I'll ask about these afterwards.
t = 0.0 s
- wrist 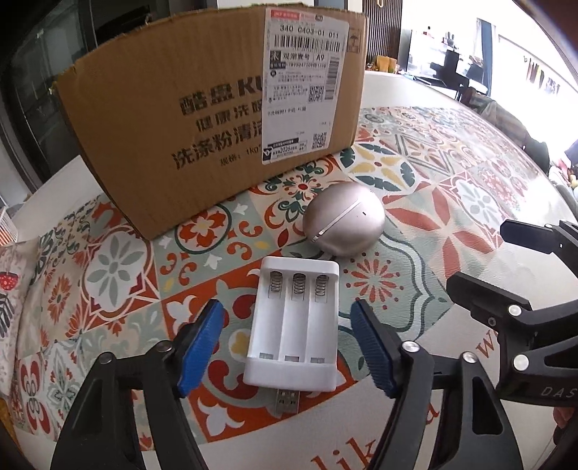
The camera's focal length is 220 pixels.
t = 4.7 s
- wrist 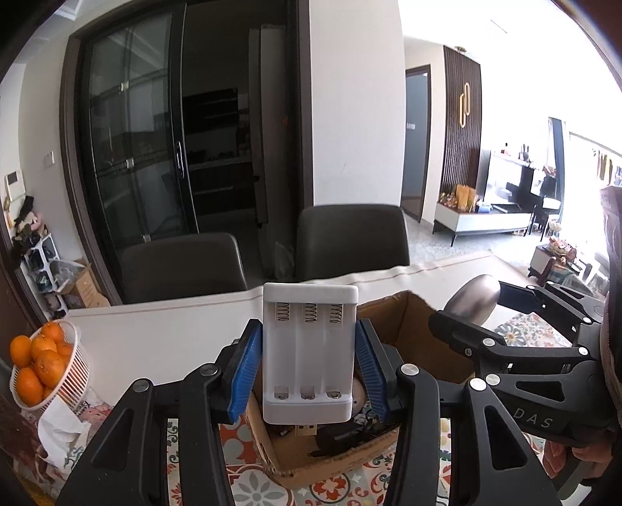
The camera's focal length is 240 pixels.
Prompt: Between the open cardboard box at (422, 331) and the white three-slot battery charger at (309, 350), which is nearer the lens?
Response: white three-slot battery charger

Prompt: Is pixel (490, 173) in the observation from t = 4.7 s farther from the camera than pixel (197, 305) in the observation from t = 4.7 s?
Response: yes

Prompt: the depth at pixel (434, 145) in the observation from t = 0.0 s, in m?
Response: 0.247

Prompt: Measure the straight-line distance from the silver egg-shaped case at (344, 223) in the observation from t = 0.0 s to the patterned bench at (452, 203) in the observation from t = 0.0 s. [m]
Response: 0.146

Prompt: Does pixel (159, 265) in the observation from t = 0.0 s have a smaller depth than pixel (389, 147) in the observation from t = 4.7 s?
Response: yes

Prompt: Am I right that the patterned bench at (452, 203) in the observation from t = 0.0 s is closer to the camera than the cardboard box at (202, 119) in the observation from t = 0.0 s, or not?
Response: no

